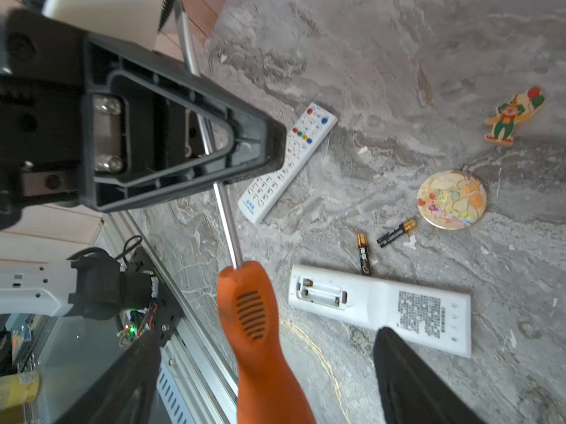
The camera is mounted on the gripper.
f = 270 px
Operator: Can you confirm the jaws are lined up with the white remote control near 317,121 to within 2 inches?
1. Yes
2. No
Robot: 2
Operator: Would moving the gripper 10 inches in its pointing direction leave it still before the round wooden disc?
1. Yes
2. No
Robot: 2
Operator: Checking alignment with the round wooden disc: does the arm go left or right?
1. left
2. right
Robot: 2
